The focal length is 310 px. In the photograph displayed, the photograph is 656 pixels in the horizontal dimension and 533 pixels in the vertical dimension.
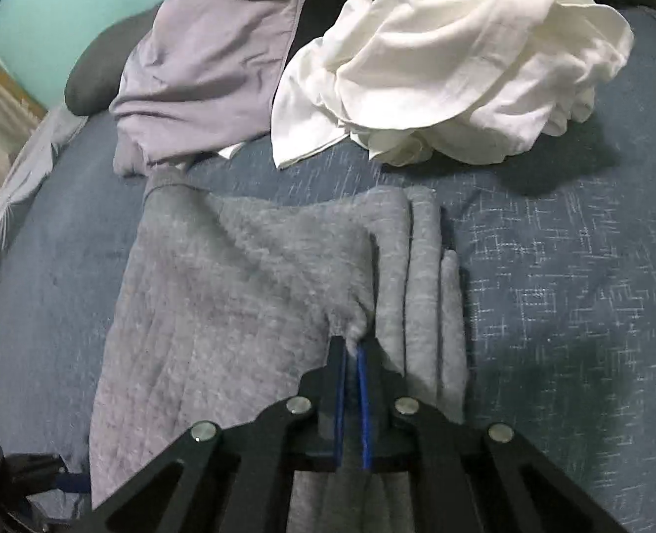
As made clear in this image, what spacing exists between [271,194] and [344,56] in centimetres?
11.6

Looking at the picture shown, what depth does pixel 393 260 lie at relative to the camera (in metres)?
0.12

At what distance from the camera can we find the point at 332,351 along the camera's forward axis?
0.327ft

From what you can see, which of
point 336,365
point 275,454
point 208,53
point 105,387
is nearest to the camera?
point 275,454

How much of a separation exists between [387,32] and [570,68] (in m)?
0.09

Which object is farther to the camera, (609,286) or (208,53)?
(208,53)

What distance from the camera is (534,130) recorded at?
110 millimetres

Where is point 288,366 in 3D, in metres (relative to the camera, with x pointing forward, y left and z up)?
(0.110, 0.015, -0.037)

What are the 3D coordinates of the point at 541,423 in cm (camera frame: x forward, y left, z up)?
(10.6, -10.2, -7.6)

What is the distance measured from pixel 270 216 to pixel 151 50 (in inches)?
13.91

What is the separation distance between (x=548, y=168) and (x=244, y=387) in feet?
0.72

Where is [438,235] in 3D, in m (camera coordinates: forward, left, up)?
(0.133, -0.050, 0.014)

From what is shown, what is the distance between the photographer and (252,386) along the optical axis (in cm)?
11.2

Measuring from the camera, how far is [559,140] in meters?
0.16

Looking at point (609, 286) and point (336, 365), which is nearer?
point (336, 365)

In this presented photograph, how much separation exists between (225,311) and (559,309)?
0.541ft

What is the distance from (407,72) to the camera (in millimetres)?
135

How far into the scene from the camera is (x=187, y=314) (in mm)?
136

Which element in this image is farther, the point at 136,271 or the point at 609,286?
the point at 136,271

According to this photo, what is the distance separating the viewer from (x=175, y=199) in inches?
6.66

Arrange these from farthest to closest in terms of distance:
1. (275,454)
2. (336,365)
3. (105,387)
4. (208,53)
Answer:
(208,53)
(105,387)
(336,365)
(275,454)

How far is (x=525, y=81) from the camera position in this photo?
3.81 inches

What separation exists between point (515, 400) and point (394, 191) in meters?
0.12
